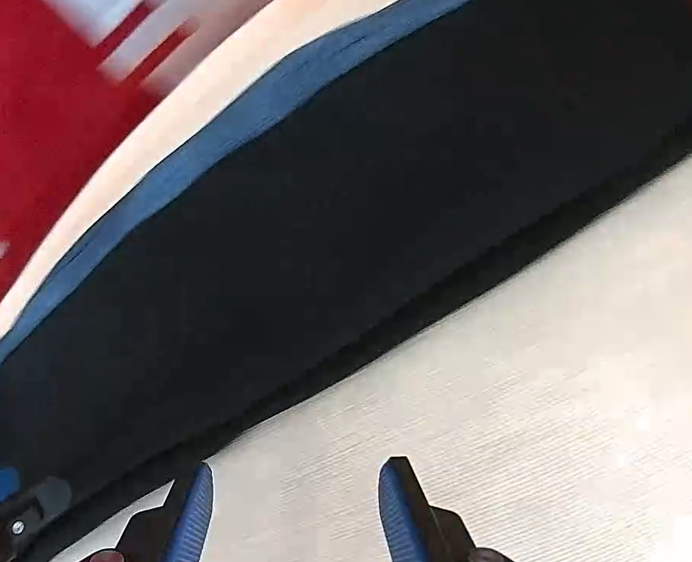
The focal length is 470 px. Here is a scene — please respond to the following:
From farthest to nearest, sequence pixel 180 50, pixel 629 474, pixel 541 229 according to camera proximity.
1. pixel 180 50
2. pixel 541 229
3. pixel 629 474

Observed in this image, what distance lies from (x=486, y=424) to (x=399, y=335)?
0.160ft

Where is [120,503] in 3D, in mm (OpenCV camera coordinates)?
(-126, 123, 221)

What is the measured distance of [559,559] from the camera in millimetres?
128

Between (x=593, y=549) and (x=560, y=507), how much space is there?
0.020 meters

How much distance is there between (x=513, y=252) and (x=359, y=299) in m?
0.064

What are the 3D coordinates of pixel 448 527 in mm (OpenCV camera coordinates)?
(22, 48, 83)

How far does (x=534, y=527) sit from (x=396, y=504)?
7.7 cm

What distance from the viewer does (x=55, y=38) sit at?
22.9 centimetres

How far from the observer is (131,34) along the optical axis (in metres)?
0.247

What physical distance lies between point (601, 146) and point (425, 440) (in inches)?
5.29

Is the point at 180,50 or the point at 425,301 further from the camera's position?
the point at 180,50

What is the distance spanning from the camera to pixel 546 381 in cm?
15.0

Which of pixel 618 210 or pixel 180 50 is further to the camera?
pixel 180 50

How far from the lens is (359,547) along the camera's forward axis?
0.163m

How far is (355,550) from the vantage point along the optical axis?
16.3 cm

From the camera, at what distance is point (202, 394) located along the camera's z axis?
0.213 metres

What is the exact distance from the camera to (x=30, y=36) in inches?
8.72

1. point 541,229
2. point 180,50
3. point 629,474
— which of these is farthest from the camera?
point 180,50

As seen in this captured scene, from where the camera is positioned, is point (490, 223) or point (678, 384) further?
point (490, 223)

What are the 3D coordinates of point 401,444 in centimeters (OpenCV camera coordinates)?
(2.2, 6.1, 16.8)

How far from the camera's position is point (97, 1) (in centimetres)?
22.1

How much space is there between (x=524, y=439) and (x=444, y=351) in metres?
0.044
